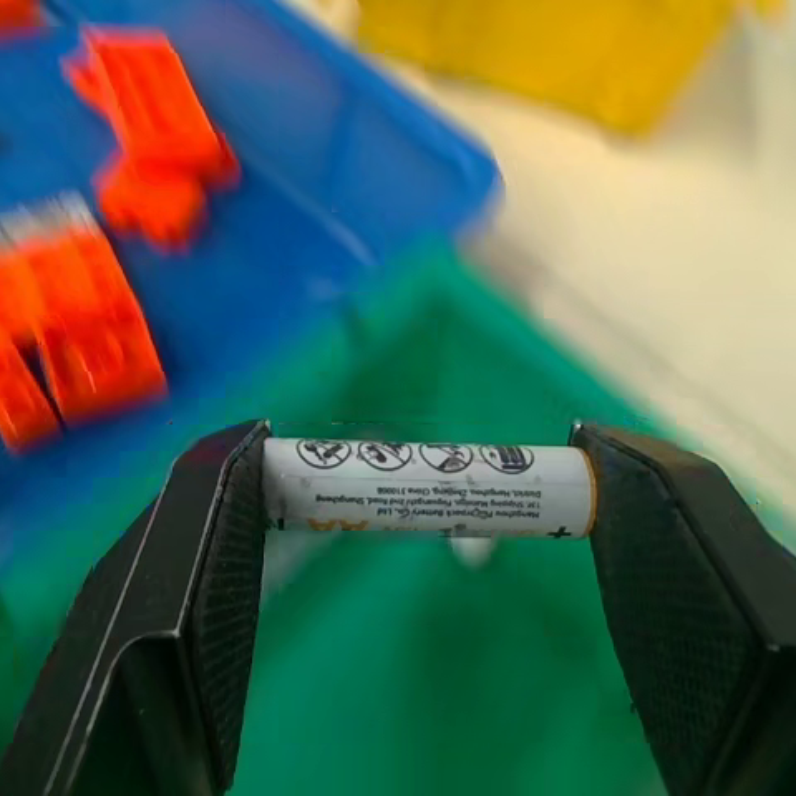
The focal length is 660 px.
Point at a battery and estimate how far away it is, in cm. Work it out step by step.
Location: (427, 485)
Edges: (266, 483), (595, 493)
Apparent size = √((595 − 266)² + (493 − 483)²) = 329 px
True size ≈ 4.6 cm
Distance = focal length × true size / apparent size = 660 × 4.6 / 329 = 9.2 cm
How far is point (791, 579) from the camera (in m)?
0.060
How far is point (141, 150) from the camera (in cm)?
22.3
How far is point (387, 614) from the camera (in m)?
0.172
